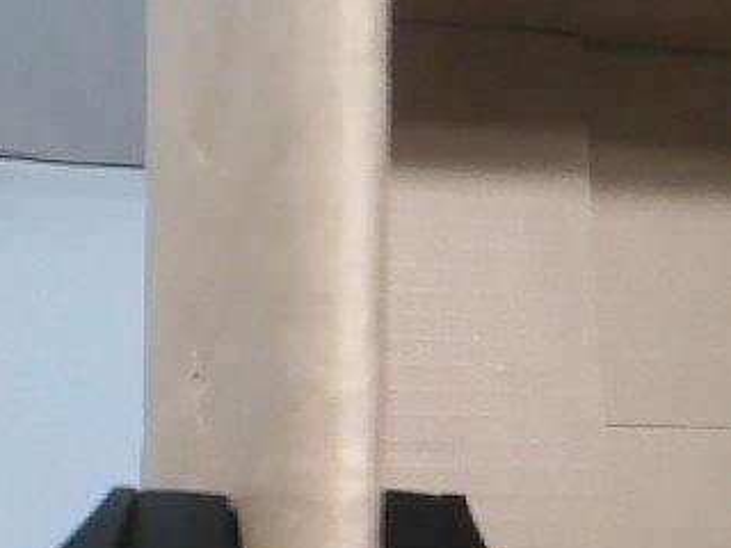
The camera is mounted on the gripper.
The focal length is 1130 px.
closer one (the surface at (398, 336), the surface at (295, 375)):
the surface at (295, 375)
more distant of the surface at (410, 464) / the surface at (261, 33):
the surface at (410, 464)
distance camera to the surface at (202, 393):
13.0 cm
depth to the surface at (563, 503):
34.8 cm
